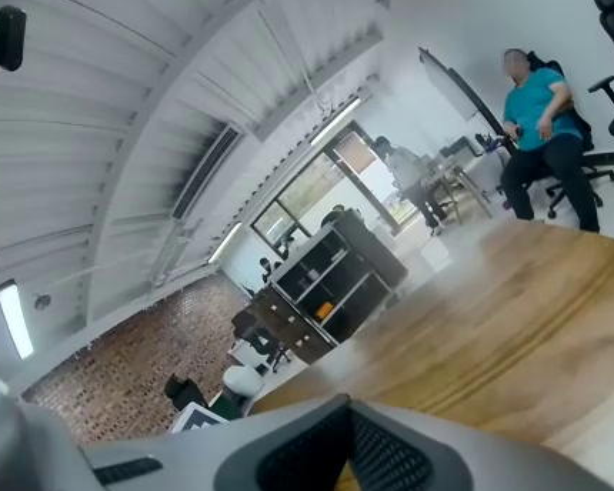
Query: Need to know the nearer one: the surface at <286, 368> or the surface at <410, 234>.
Result: the surface at <286, 368>
Query: Relative to the camera, is the surface at <282, 307> nearer than the surface at <403, 213>? Return a boolean.
Result: true
Query: Not the pixel distance, the real one: how far is the surface at <282, 307> from the surface at <249, 350>? In meters, please.
Result: 2.51 m
Query: Distance between the surface at <410, 234> and the surface at <286, 368> please
In meters, please.
Result: 3.01 m
